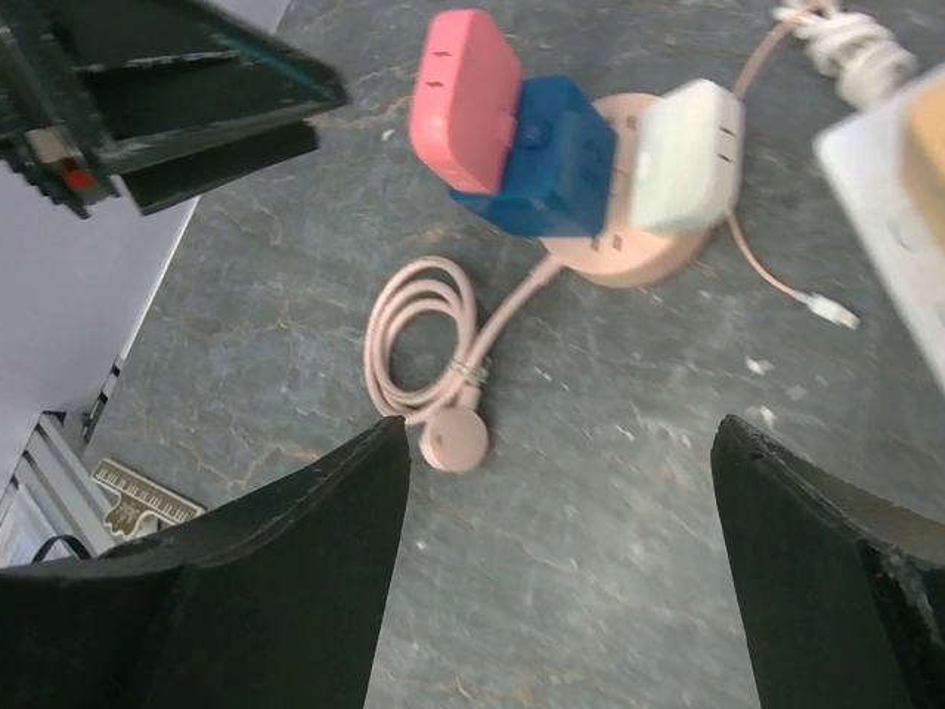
Taking horizontal pixel position as a number rising toward the right, does the white adapter score higher than the pink socket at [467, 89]?
(A) no
(B) yes
Answer:
(B)
To put the white adapter at the image centre by sliding the object itself, should it move right or left?
(A) right
(B) left
Answer:
(B)
If objects in the photo were listed from top to bottom, which of the blue cube plug or the pink socket would come earlier?
(A) the pink socket
(B) the blue cube plug
Answer:
(A)
After mirroring the image top-to-bottom, which would appear higher, the pink socket or the blue cube plug?
(A) the blue cube plug
(B) the pink socket
Answer:
(A)
